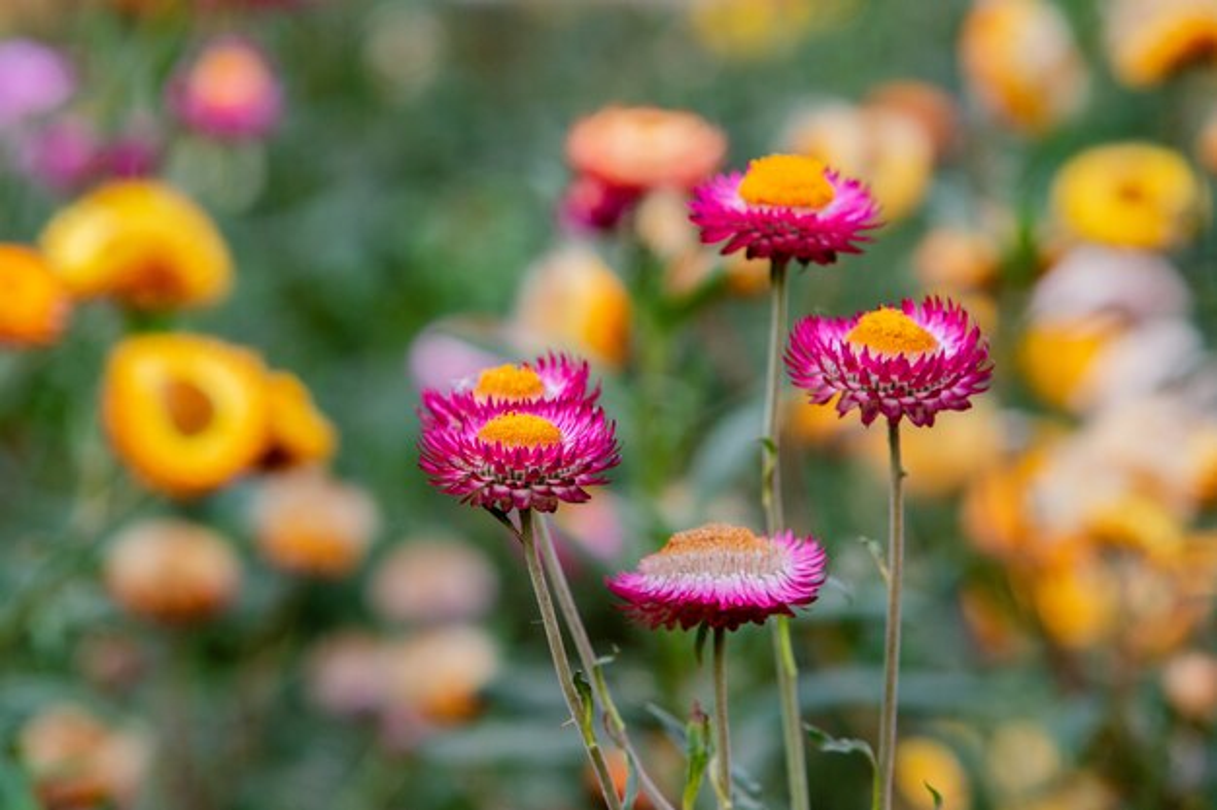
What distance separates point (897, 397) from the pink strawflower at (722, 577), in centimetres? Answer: Roughly 5 centimetres in a straight line.
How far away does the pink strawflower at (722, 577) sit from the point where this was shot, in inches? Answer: Looks like 21 inches.
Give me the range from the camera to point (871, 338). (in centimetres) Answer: Close to 55 centimetres.
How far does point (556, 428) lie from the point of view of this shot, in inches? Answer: Estimated at 21 inches.
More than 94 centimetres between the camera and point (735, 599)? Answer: No
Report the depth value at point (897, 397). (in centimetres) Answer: I'd say 54 centimetres.
